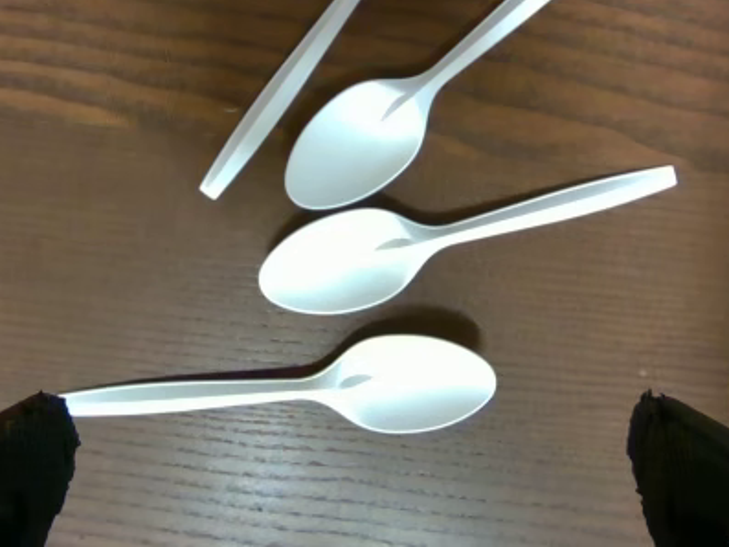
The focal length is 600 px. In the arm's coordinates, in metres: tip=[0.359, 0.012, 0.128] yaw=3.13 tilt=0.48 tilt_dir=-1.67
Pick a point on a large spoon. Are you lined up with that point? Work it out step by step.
Large spoon: at (404, 384)
Going straight down, the gripper lands at: (327, 314)
Gap right in the image ≈ 0.029 m
Gap up in the image ≈ -0.026 m
Image right, in the arm's axes = (cos(yaw), sin(yaw)) = (cos(3.13), sin(3.13)) = (-1.000, 0.012)
Image up, in the arm's axes = (-sin(yaw), cos(yaw)) = (-0.012, -1.000)
Move = gap right × image right + gap up × image up = 0.029 × (-1.000, 0.012) + (-0.026) × (-0.012, -1.000) = (-0.029, 0.026) m
Target = tip + move = (0.359, 0.012) + (-0.029, 0.026) = (0.330, 0.038) m
Distance to move = √((-0.029)² + 0.026²) = 0.039 m
Lined up (within 0.02 m)? 0.039 ≥ 0.02, so no
